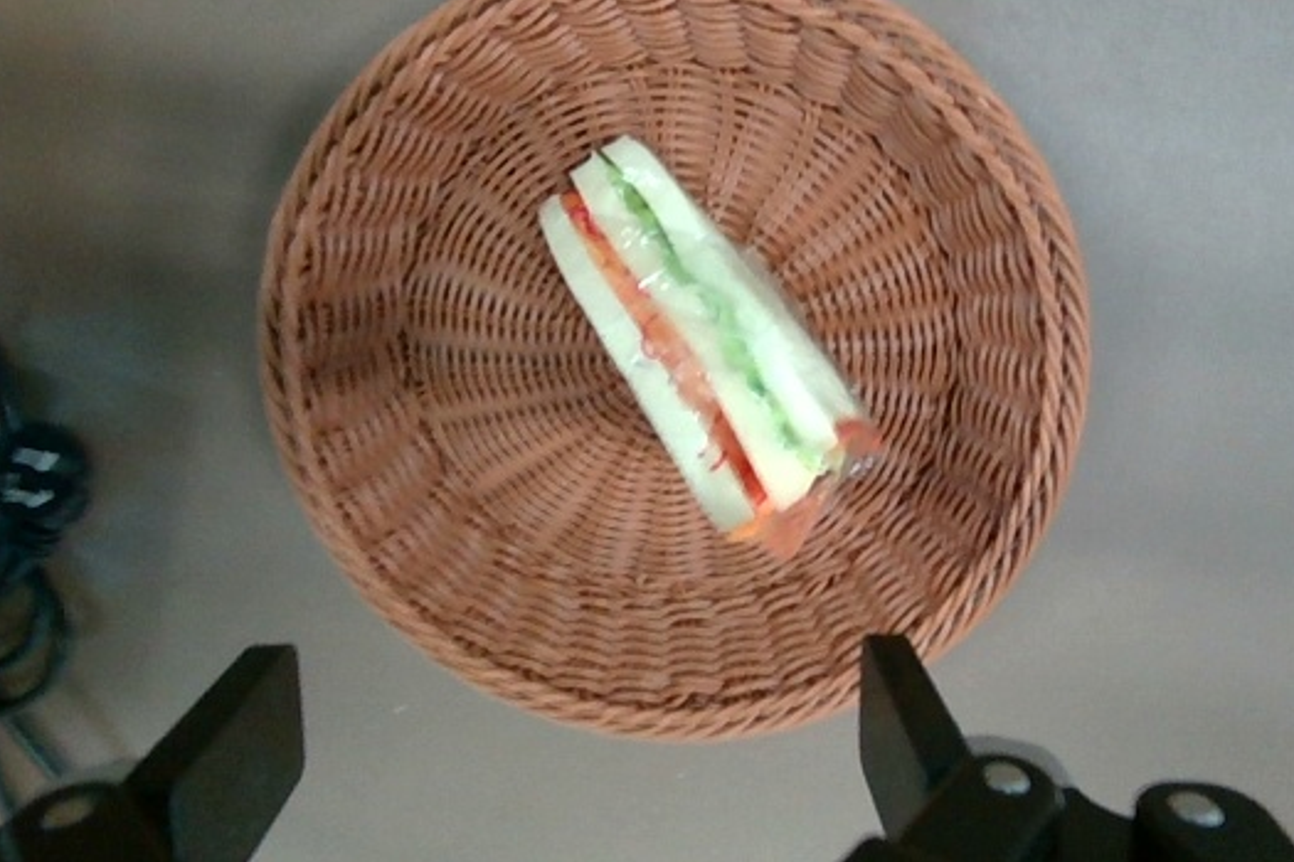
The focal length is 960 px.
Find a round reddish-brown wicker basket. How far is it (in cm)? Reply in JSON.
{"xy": [398, 237], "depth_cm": 36.3}
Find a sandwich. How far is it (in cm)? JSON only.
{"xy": [711, 343], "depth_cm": 28.5}
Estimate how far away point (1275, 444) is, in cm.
39.5
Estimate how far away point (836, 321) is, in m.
0.365
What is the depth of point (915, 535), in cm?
37.7
